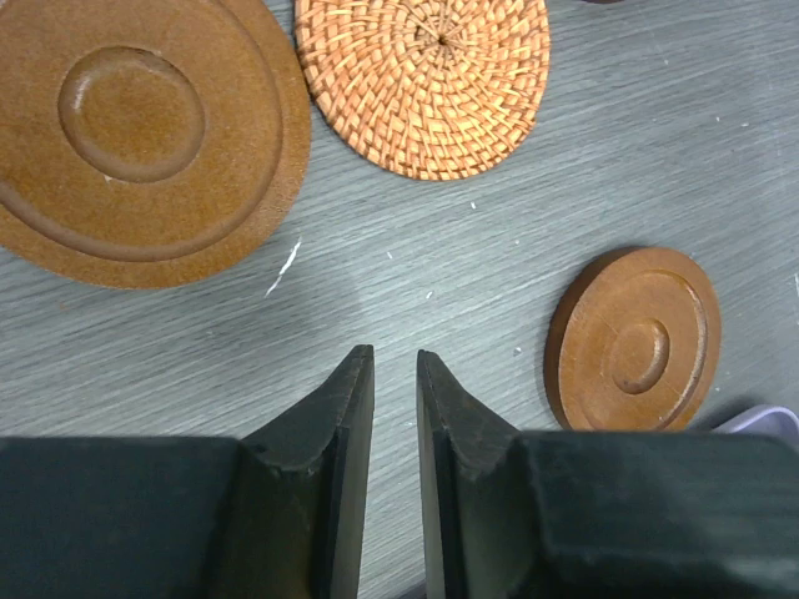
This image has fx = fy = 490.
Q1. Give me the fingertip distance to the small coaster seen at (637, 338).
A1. 15.8 cm

